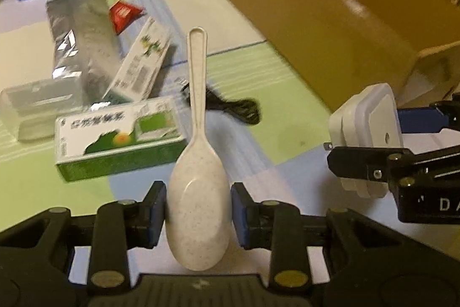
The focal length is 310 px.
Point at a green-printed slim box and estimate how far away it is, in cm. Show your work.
Pixel: (136, 135)
Edges: (55, 151), (180, 126)
Apparent size = sqrt((180 - 55)**2 + (151 - 126)**2) = 127 px
True size ~ 11.3 cm
Distance = focal length * true size / apparent size = 310 * 11.3 / 127 = 27.6 cm
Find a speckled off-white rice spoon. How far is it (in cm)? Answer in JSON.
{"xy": [199, 193], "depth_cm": 13.8}
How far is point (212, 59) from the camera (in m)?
0.394
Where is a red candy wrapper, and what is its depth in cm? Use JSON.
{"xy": [122, 14], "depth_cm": 42.0}
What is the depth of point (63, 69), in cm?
31.2
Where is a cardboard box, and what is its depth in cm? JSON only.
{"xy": [348, 18], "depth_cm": 26.8}
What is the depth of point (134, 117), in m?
0.282
